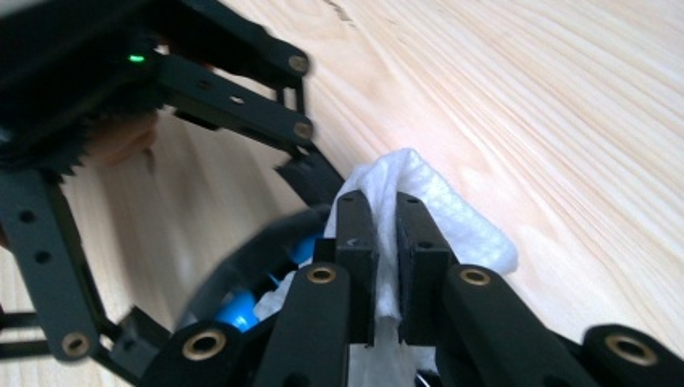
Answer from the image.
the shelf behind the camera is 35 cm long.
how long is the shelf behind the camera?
35 cm

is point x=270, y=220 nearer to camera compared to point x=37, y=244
No

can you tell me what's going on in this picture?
a black robot gripper is pinching a soft white sheet above a light wooden surface, with another black gripper and a black and blue object at the left.

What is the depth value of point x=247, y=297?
~3.8 in

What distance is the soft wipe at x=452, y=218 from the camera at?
~3.8 in

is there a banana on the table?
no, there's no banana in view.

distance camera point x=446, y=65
~7.9 in

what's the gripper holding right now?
a white wipe or cloth

